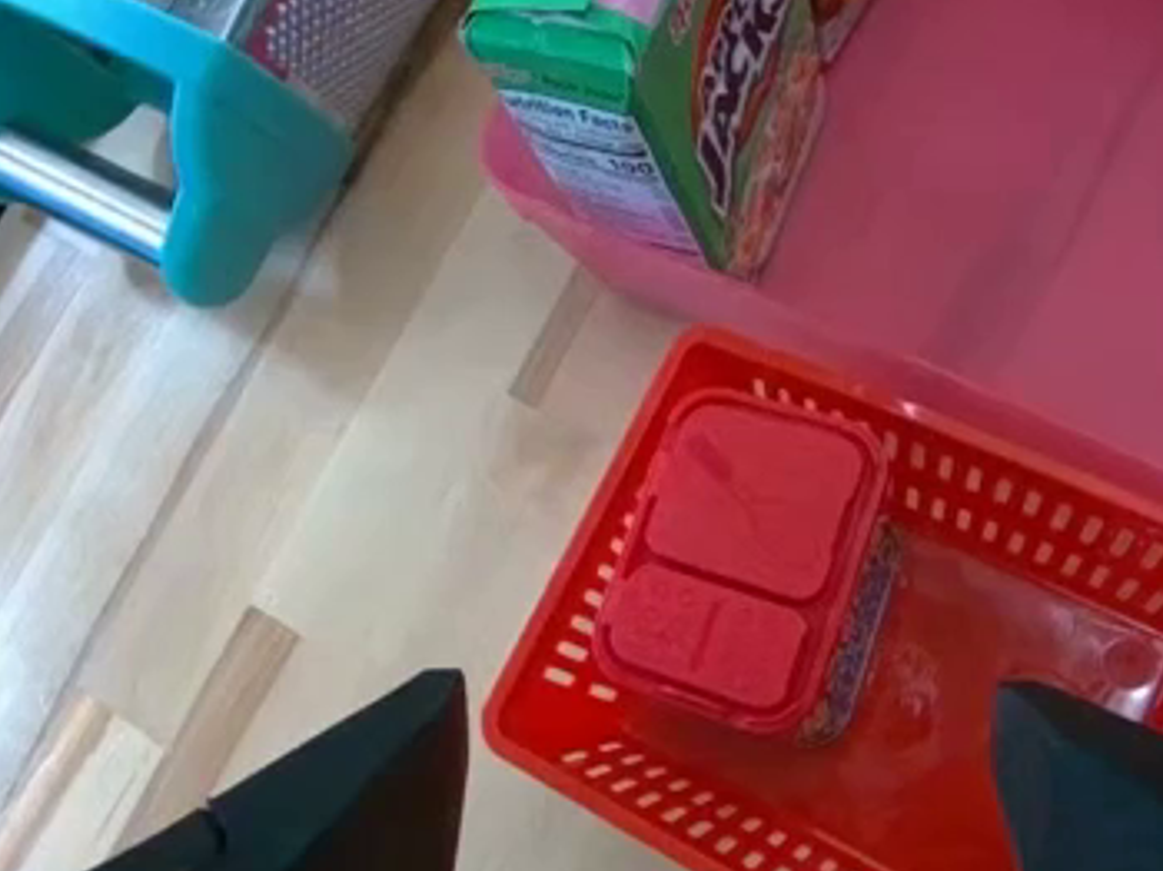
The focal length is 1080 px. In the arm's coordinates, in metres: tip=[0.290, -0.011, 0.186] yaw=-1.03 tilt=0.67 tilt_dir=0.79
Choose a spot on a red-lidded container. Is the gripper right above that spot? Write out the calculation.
Red-lidded container: pixel (762, 493)
Going straight down, the gripper lands at: (812, 805)
Gap right in the image ≈ -0.003 m
Gap up in the image ≈ 0.057 m
Image right, in the arm's axes = (cos(yaw), sin(yaw)) = (cos(-1.03), sin(-1.03)) = (0.515, -0.857)
Image up, in the arm's axes = (-sin(yaw), cos(yaw)) = (0.857, 0.515)
Move = gap right · image right + gap up · image up = -0.003 · (0.515, -0.857) + 0.057 · (0.857, 0.515) = (0.047, 0.032) m
Target = tip + move = (0.290, -0.011) + (0.047, 0.032) = (0.337, 0.021) m
Length of the move = √(0.047² + 0.032²) = 0.057 m
Lined up (within 0.02 m)? 0.057 ≥ 0.02, so no
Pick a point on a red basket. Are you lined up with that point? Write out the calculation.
Red basket: pixel (848, 832)
Going straight down, the gripper lands at: (812, 805)
Gap right in the image ≈ 0.009 m
Gap up in the image ≈ -0.007 m
Image right, in the arm's axes = (cos(yaw), sin(yaw)) = (cos(-1.03), sin(-1.03)) = (0.515, -0.857)
Image up, in the arm's axes = (-sin(yaw), cos(yaw)) = (0.857, 0.515)
Move = gap right · image right + gap up · image up = 0.009 · (0.515, -0.857) + (-0.007) · (0.857, 0.515) = (-0.001, -0.011) m
Target = tip + move = (0.290, -0.011) + (-0.001, -0.011) = (0.289, -0.022) m
Length of the move = √((-0.001)² + (-0.011)²) = 0.011 m
Lined up (within 0.02 m)? 0.011 < 0.02, so yes
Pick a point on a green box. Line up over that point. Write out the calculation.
Green box: pixel (649, 54)
Going straight down, the gripper lands at: (812, 805)
Gap right in the image ≈ -0.019 m
Gap up in the image ≈ 0.137 m
Image right, in the arm's axes = (cos(yaw), sin(yaw)) = (cos(-1.03), sin(-1.03)) = (0.515, -0.857)
Image up, in the arm's axes = (-sin(yaw), cos(yaw)) = (0.857, 0.515)
Move = gap right · image right + gap up · image up = -0.019 · (0.515, -0.857) + 0.137 · (0.857, 0.515) = (0.108, 0.087) m
Target = tip + move = (0.290, -0.011) + (0.108, 0.087) = (0.398, 0.076) m
Length of the move = √(0.108² + 0.087²) = 0.139 m
Lined up before the move (within 0.02 m)? 0.139 ≥ 0.02, so no
